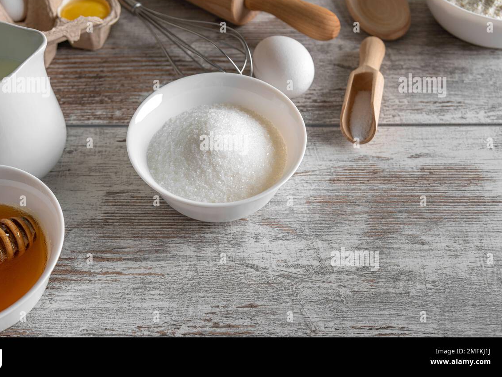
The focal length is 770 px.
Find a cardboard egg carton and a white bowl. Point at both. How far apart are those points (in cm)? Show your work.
Cardboard egg carton: pixel (48, 11), depth: about 62.8 cm
White bowl: pixel (215, 95), depth: about 57.9 cm
Gap across the image: about 15.6 cm
Depth gap = 62.8 - 57.9 = 4.9 cm
Straight-line distance = sqrt(gap across the image^2 + depth gap^2) = sqrt(15.6^2 + 4.9^2) = 16.4 cm
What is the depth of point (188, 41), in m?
0.674
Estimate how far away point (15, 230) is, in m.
0.502
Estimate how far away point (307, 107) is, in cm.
62.5
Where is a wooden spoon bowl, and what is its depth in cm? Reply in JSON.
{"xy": [375, 4], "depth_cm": 69.1}
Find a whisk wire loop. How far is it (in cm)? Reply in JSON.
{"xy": [192, 29], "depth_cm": 68.5}
